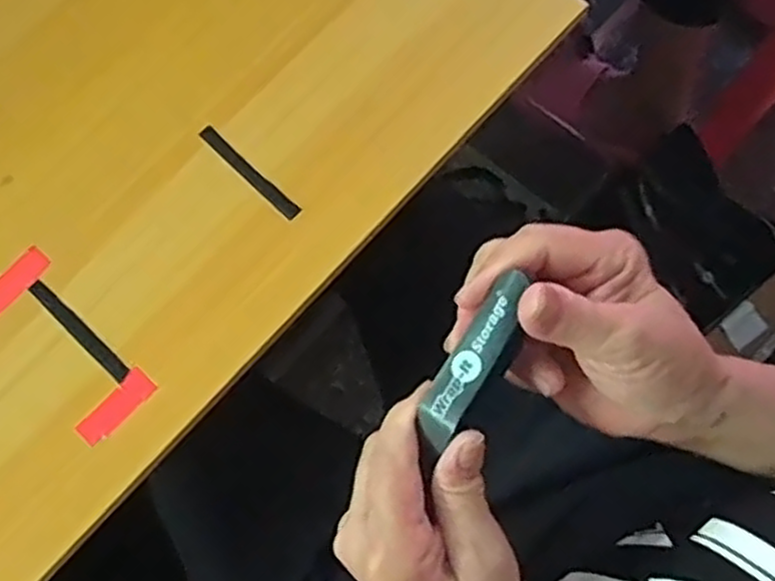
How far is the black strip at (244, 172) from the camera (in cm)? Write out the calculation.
Endpoints: (202, 129), (296, 216)
True size ~ 7.9 cm
Size in the image = sqrt((296 - 202)**2 + (216 - 129)**2) = 128 px
Focal length ~ 750 px
Distance from the camera = focal length * true size / size in the image = 750 * 7.9 / 128 = 46.3 cm
